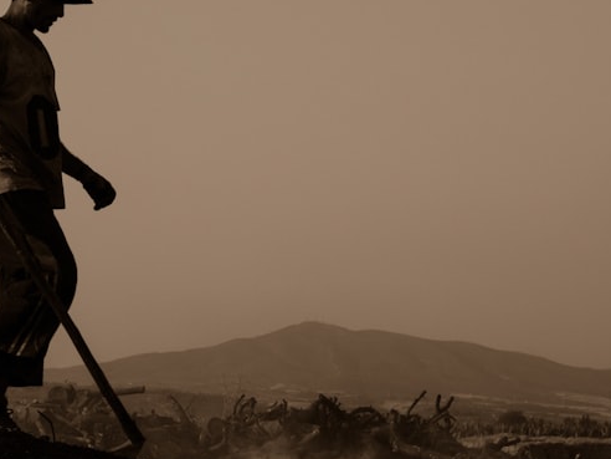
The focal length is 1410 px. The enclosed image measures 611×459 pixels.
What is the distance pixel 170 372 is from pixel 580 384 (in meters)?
13.7

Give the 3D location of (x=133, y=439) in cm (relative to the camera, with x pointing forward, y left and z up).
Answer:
(828, 101, -124)

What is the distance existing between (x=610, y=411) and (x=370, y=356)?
7.74 meters

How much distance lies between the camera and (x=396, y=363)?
4166 centimetres

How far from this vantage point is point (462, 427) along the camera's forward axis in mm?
20970

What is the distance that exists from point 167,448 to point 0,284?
2763 mm

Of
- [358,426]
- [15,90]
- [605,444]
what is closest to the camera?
[15,90]

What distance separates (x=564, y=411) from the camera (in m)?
35.3

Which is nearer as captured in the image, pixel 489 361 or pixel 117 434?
pixel 117 434

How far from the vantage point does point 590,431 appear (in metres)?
18.1

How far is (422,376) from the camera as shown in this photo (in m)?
41.3

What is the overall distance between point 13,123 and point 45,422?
162 inches

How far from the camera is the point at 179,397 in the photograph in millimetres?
24939

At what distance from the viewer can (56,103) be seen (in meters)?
8.64

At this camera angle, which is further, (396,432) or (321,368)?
(321,368)

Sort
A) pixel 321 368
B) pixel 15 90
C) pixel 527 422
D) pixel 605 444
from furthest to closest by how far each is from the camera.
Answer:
pixel 321 368 > pixel 527 422 > pixel 605 444 > pixel 15 90

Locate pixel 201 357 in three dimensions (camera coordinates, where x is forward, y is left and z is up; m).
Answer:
(41.30, 3.04, -3.75)

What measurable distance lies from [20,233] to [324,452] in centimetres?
341

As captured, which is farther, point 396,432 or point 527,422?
point 527,422

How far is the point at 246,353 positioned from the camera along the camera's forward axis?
135 feet

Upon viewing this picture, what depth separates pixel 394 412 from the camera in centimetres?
1118

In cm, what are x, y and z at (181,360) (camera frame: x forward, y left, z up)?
(4112, 361, -381)

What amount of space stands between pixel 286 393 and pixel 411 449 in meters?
21.3
